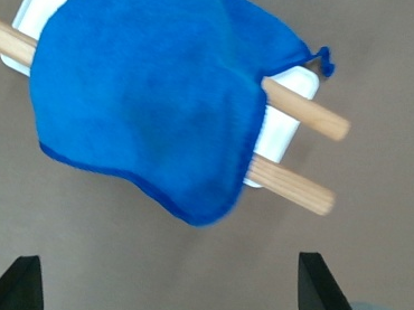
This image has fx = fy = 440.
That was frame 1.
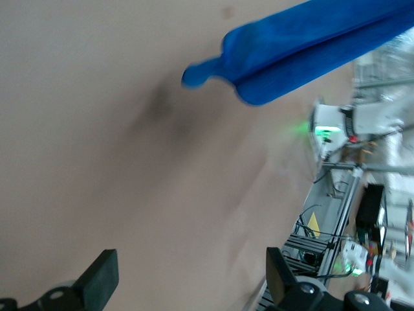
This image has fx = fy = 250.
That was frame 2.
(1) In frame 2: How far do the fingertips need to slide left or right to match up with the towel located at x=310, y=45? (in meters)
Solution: 0.13 m right
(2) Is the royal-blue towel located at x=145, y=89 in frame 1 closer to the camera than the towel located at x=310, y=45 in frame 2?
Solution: yes
